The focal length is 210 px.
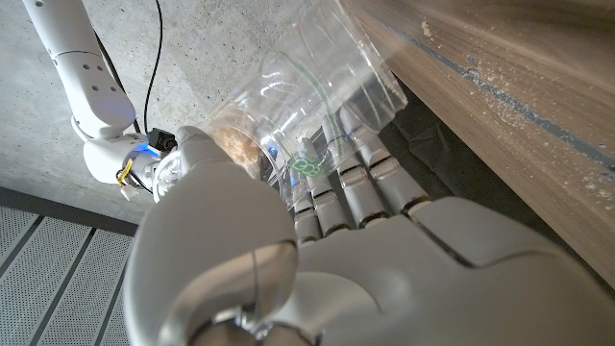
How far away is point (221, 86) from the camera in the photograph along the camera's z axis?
0.868m

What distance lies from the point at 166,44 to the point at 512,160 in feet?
3.241

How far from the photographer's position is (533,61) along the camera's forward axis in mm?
174

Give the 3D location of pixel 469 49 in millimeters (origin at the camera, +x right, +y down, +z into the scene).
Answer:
(191, -136, 245)

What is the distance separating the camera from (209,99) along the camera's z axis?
2.939 ft

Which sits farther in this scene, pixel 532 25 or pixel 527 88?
pixel 527 88

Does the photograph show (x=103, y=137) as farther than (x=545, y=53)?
Yes

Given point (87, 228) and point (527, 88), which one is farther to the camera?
point (87, 228)

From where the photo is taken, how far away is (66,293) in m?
0.974

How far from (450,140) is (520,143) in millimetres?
289

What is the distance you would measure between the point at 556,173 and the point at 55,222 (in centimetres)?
177.2

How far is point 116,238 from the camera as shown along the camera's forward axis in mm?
1233

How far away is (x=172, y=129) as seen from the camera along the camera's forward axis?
96.0 cm

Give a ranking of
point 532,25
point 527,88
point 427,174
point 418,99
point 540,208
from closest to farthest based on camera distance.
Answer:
point 532,25 < point 527,88 < point 540,208 < point 427,174 < point 418,99

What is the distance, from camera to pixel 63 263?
102.1cm

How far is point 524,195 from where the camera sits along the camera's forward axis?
1.218 ft

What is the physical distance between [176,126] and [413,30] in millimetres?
962

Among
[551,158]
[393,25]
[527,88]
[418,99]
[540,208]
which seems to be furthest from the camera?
[418,99]

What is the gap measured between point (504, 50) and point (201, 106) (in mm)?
959

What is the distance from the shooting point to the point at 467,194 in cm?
46.7

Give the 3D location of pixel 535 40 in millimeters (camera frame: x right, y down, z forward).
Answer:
(175, -95, 161)

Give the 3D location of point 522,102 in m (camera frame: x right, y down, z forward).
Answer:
(0.225, -0.072, 0.219)

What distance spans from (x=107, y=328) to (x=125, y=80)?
3.385 feet
